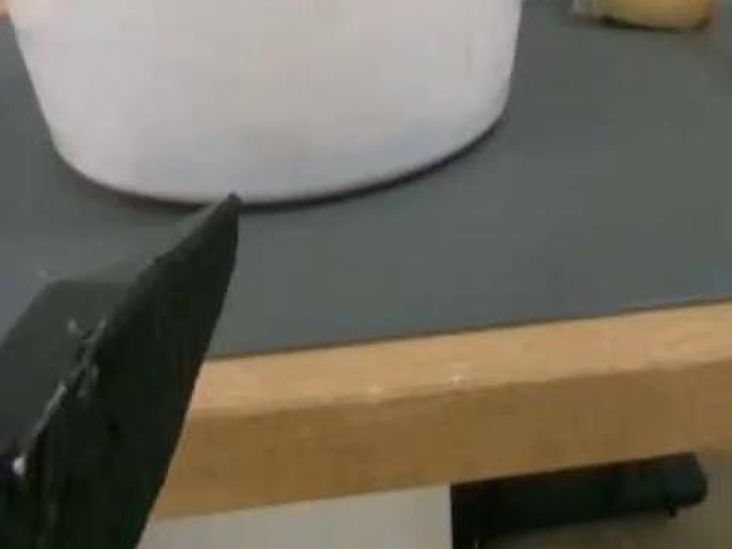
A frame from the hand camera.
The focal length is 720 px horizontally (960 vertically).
**Question:** How far away does the spot at <349, 127> sit from the point where this was shot? Roughly is fine. Tell me briefly.
**Answer:** Approximately 23cm.

**Question:** Do you think the spot at <267, 109> or the spot at <3, 422> is closer to the camera? Answer in a sentence.
**Answer:** The nearer one is the spot at <3, 422>.

**Question:** I'd like the distance from the camera to the spot at <301, 368>. Roughly is fine. Answer in a sentence.
**Answer:** The spot at <301, 368> sits about 18cm away.

**Question:** For this image, determine the depth of the spot at <161, 400>. Roughly is fine. Tell me briefly.
**Answer:** Approximately 10cm.

**Question:** Tell me whether the spot at <292, 537> is closer to the camera than the spot at <257, 115>.
**Answer:** No.

**Question:** In the actual world, the spot at <3, 422> is how far from the spot at <257, 115>? Roughly is fine. Tell me briefly.
**Answer:** Just about 15cm.

**Question:** Can you measure the spot at <301, 368> to the spot at <267, 109>? Roughly is fine. Tell me briefly.
**Answer:** Close to 7cm.

**Question:** I'd like to know the distance between the spot at <161, 400> and the spot at <349, 127>. Roughly is fine. Answer in a sentence.
**Answer:** I get 14cm.

